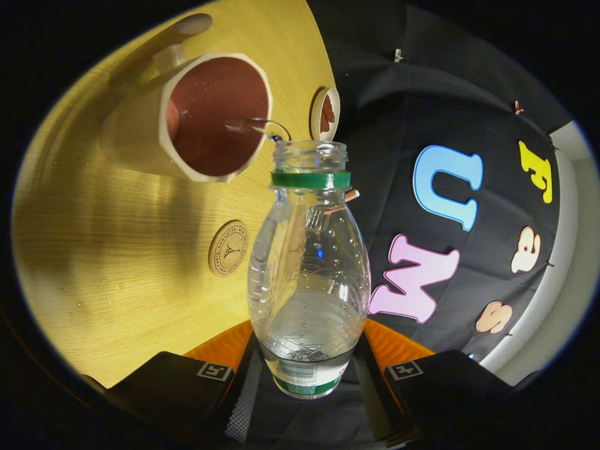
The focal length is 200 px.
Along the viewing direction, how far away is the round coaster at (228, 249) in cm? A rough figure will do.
29
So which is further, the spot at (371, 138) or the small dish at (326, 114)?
spot at (371, 138)
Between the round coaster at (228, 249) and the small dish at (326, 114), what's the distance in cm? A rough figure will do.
48
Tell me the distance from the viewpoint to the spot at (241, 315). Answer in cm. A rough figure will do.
37
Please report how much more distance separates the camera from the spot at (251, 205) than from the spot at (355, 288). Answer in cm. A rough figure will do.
24
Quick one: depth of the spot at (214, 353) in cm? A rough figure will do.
8
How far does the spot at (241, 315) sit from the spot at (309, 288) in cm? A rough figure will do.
36
